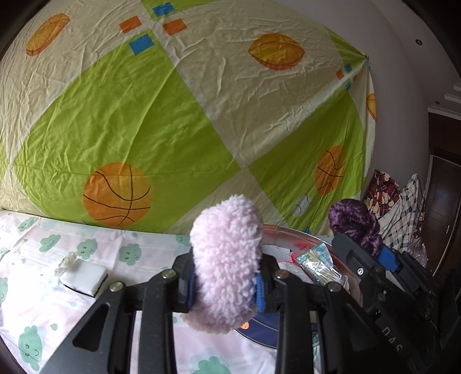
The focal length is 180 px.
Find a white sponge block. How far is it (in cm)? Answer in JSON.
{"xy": [83, 276], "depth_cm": 16.2}
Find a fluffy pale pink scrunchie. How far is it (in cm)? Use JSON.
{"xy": [226, 264], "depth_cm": 8.0}
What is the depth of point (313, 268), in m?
0.27
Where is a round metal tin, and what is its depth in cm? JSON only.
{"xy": [293, 231], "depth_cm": 38.3}
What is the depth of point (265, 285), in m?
0.07
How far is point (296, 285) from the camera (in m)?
0.07
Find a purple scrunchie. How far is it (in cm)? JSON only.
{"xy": [354, 223], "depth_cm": 11.3}
